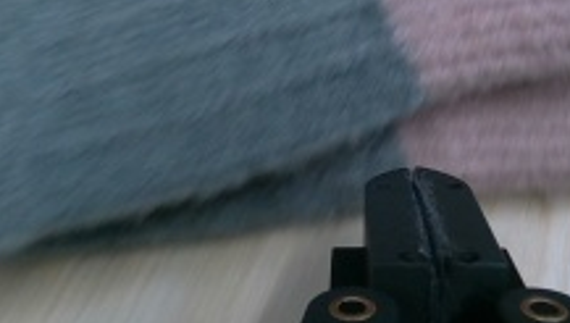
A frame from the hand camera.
What's the distance to the point at (x=403, y=64) from the camera position? (in millimetres) Leave out the unit.
=> 109
What's the camera depth reading for the point at (x=198, y=287)? (in millimetres) Leave out the unit.
=> 117
For this image, is the camera closer to the point at (x=327, y=93) or not, when compared with the point at (x=376, y=240)? Return a boolean.
=> False
Tell me how far into the scene the point at (x=48, y=43) sits, measured from the camera. (in millimetres) Leave out the unit.
=> 138
How far away from the viewer does the point at (x=418, y=135) sit? (in millimetres) Leave out the unit.
=> 115
How far would I have to move to get from the point at (x=418, y=135) to the point at (x=403, y=64) in a straight line? (in millimetres) Leave out the unit.
=> 15
Camera distance of the point at (x=271, y=277)? (in millimetres) Leave out the unit.
=> 118
